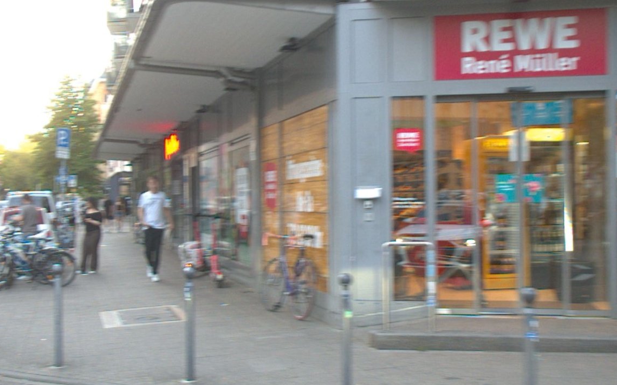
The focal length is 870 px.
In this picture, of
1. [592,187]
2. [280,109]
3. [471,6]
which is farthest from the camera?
[280,109]

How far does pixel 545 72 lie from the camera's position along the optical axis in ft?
30.9

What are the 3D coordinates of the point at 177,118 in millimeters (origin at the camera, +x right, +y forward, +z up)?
(-3368, 22442, 1835)

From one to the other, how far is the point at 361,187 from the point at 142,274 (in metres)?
9.10

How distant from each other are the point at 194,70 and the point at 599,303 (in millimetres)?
6906

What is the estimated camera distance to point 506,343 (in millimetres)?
8315

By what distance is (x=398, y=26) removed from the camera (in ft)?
31.5

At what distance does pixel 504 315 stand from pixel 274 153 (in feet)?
16.1

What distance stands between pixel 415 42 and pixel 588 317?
330 centimetres

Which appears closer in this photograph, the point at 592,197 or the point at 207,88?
the point at 592,197

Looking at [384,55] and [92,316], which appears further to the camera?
[92,316]

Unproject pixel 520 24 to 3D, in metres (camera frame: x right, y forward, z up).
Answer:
(2.27, 9.47, 1.72)

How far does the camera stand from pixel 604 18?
30.6 ft

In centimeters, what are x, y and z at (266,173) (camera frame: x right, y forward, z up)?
(-65, 1363, 29)

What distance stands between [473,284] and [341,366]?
9.35 ft

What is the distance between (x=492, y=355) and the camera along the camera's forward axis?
26.0 ft

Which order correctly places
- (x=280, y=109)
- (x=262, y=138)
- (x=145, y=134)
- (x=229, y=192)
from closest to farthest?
(x=280, y=109), (x=262, y=138), (x=229, y=192), (x=145, y=134)

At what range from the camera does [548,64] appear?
9409mm

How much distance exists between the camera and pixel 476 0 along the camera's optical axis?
31.2 ft

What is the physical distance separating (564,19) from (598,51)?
1.55 feet

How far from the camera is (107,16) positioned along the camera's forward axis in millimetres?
39562

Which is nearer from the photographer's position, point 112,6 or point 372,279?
point 372,279

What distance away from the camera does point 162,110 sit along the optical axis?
20858 mm
